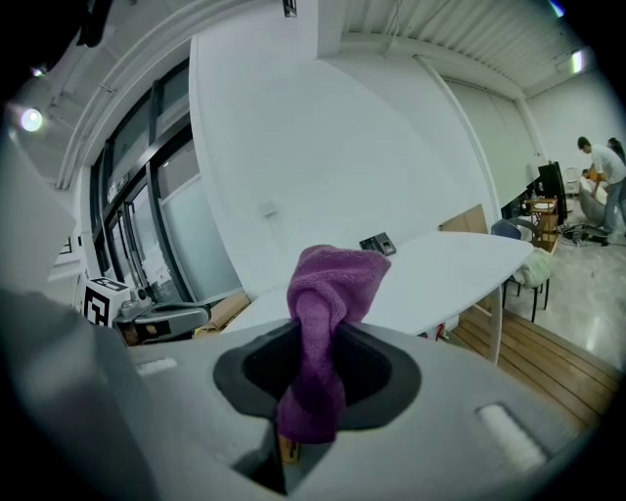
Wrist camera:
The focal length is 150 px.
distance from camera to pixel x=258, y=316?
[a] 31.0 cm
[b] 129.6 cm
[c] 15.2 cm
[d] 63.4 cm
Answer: d
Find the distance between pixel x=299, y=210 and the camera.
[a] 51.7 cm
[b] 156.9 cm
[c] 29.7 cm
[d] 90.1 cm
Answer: d
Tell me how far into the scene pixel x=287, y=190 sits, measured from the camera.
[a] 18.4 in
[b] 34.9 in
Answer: b
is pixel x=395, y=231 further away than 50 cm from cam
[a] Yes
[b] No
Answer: a
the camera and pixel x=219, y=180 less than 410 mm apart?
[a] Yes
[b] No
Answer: b
